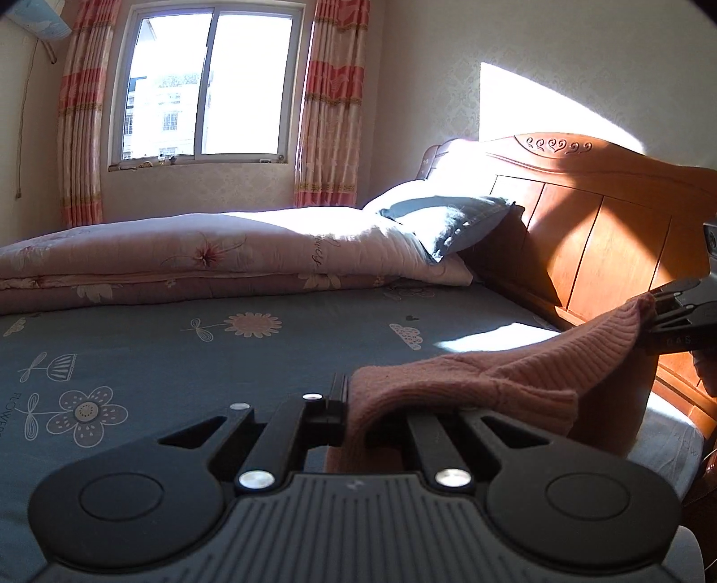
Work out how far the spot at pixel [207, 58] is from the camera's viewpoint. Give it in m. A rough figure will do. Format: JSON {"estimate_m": 1.8}
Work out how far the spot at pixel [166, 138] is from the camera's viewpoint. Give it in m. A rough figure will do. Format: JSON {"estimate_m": 2.0}
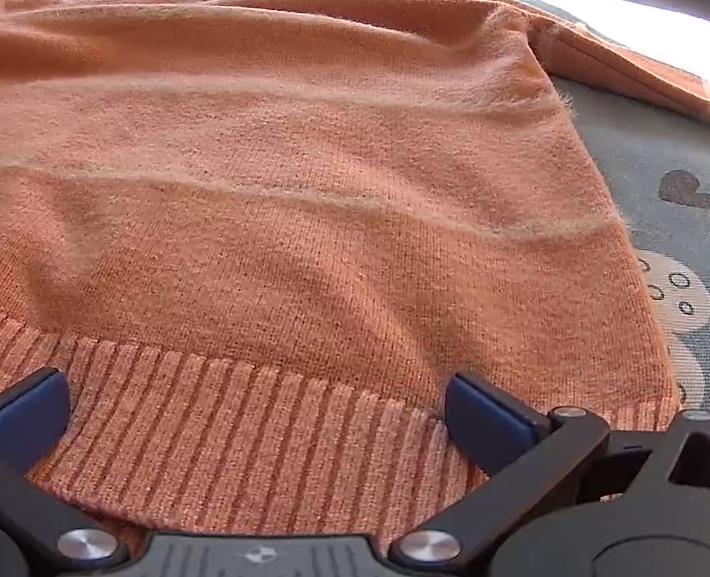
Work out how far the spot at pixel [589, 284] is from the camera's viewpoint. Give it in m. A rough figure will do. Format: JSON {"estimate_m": 0.2}
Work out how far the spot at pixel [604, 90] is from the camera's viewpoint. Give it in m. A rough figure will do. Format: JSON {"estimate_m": 0.3}
